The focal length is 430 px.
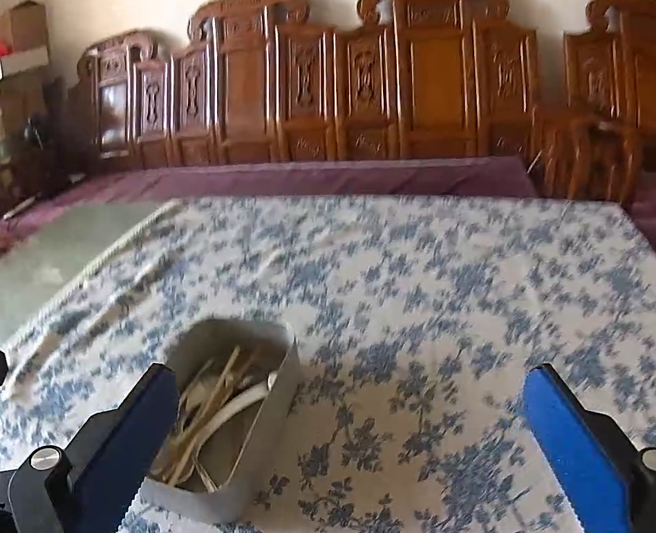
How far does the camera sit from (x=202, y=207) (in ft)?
2.98

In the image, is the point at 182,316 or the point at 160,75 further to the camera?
the point at 160,75

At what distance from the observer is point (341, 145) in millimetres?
1462

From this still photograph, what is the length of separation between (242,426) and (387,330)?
7.92 inches

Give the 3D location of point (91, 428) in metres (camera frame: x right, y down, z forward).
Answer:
(-0.054, 0.037, 0.081)

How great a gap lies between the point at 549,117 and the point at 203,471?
1127 mm

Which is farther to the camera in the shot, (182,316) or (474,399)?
(182,316)

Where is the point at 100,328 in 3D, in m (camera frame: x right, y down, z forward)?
(-0.329, 0.091, 0.550)

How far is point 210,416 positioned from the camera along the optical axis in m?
0.38

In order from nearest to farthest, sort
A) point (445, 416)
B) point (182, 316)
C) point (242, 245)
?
point (445, 416), point (182, 316), point (242, 245)

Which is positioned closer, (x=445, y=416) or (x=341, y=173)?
(x=445, y=416)

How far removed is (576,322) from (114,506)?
514 mm

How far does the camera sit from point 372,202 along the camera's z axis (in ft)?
2.70

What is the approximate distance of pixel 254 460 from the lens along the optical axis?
0.32 metres

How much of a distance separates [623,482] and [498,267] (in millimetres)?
555

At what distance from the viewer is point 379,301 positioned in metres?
0.54

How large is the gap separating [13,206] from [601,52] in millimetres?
2436

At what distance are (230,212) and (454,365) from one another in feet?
1.94

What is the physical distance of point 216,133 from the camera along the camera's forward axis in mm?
1588

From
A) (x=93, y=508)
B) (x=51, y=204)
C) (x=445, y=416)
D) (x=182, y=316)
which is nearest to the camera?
(x=93, y=508)

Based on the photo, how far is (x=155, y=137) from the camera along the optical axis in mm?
1676

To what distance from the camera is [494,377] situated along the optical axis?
0.40 metres

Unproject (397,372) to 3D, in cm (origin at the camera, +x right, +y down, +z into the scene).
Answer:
(7.1, 11.2, 43.2)
